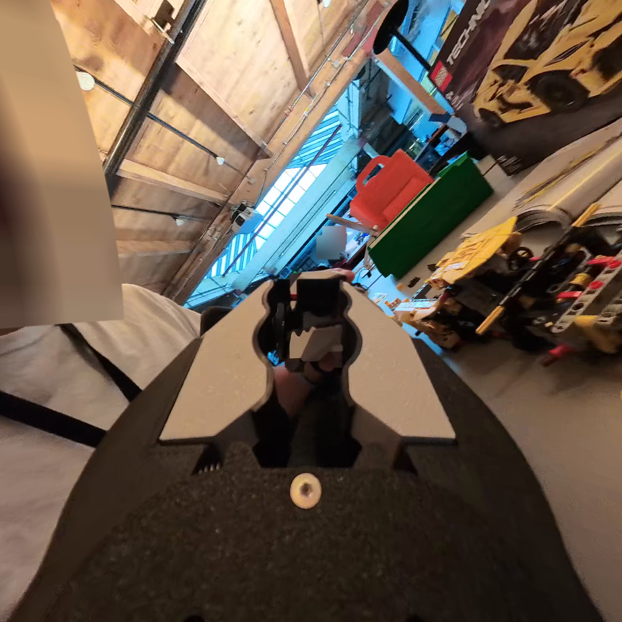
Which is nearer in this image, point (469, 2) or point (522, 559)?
point (522, 559)

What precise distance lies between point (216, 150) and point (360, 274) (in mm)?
4080

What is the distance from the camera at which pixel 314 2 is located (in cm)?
349.3

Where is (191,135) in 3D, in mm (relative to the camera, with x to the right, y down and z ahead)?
(-1631, -2394, 3555)

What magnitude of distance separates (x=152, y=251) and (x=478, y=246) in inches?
197.33

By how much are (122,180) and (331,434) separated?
4198 millimetres

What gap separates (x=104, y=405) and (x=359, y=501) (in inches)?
12.23

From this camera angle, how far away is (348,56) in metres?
4.375

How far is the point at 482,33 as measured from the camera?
0.389 metres

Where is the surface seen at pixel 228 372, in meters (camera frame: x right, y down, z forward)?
(-0.025, 0.019, 0.080)

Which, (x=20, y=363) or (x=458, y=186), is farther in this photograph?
(x=458, y=186)

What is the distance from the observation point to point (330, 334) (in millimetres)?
172

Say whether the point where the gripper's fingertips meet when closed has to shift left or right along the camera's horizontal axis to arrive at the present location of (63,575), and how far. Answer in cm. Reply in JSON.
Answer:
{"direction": "left", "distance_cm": 4.0}

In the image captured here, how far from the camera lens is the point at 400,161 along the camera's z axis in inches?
41.95

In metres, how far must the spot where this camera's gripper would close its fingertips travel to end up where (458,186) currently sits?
0.563

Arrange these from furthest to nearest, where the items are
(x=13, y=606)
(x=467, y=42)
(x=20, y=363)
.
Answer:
(x=467, y=42) → (x=20, y=363) → (x=13, y=606)

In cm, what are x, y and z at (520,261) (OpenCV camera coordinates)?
(16.2, -3.8, 20.2)

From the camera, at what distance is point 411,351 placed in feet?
0.287

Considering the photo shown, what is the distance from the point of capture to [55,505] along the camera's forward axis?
0.201 meters

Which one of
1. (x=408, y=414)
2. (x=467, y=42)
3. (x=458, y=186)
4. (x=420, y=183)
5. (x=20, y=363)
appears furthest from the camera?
(x=420, y=183)

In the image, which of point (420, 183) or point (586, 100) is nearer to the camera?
point (586, 100)

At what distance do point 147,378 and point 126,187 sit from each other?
13.623 ft

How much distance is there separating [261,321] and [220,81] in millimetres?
4413

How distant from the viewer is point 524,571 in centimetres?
4.0

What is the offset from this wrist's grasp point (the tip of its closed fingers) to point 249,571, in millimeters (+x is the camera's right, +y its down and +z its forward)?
(-9, 55, -112)

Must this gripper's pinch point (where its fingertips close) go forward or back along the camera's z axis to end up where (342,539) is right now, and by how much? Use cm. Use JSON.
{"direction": "back", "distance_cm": 10.9}

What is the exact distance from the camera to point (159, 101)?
2877 millimetres
